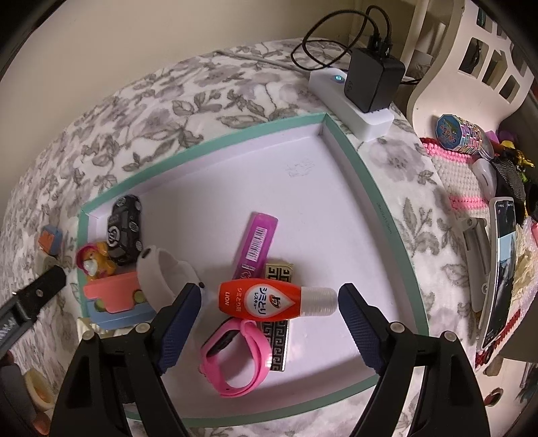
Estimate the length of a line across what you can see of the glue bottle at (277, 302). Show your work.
True size ≈ 2.5 cm
Opposite edges: (277, 321), (279, 280)
Size in pixels = √((279 − 277)² + (321 − 280)²) = 41 px
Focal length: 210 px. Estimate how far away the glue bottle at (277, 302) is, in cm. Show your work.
Depth = focal length × true size / size in pixels = 210 × 2.5 / 41 = 12.8 cm
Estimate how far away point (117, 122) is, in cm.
24.6
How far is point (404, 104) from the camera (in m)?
0.223
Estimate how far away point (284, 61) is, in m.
0.254
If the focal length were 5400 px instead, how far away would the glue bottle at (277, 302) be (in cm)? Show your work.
Depth = focal length × true size / size in pixels = 5400 × 2.5 / 41 = 329.3 cm
